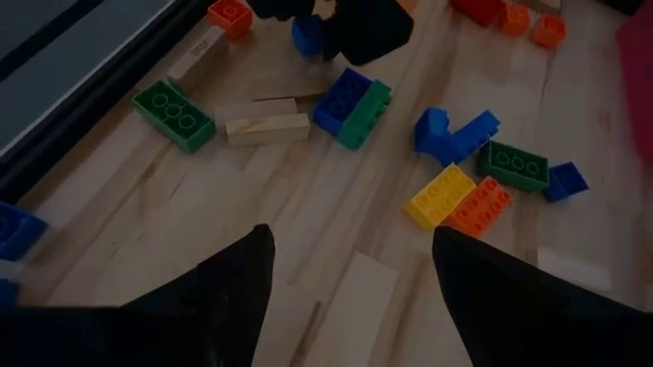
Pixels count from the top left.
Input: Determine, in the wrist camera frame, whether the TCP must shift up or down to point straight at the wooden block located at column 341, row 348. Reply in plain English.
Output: Going by the hand-eye camera, the hand must shift toward the wooden block located at column 341, row 348 down.
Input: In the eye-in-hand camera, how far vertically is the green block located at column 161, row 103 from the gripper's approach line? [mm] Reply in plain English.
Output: To bring the jaws onto the green block located at column 161, row 103 vertically in the wrist view, the gripper should travel 26mm up.
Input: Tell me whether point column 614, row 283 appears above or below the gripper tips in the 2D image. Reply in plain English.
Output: Point column 614, row 283 appears below the gripper tips in the 2D image.
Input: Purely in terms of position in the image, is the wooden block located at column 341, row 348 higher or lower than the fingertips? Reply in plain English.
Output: The wooden block located at column 341, row 348 is lower in the image.
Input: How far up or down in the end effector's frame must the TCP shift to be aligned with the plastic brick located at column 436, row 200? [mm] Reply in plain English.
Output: For the arm to point straight at the plastic brick located at column 436, row 200, its up/down shift in the end effector's frame is 56mm down.
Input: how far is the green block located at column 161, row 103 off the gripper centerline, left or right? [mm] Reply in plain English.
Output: Measured left/right from the fingertips, the green block located at column 161, row 103 sits 157mm to the left.
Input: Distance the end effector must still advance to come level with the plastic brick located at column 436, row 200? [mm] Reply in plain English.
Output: The plastic brick located at column 436, row 200 lies ahead of the gripper tips, along the gripper axis, by 175mm.
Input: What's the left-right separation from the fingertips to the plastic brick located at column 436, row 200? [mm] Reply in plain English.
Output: The lateral offset of the plastic brick located at column 436, row 200 from the gripper fingertips is 84mm to the right.
